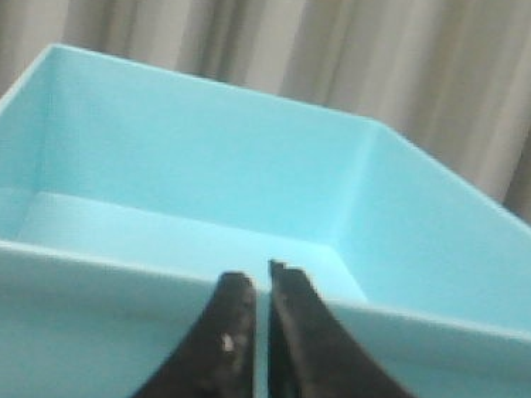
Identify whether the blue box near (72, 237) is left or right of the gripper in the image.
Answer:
left
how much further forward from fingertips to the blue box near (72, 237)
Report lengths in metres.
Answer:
0.271
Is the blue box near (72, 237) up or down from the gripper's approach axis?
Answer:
down
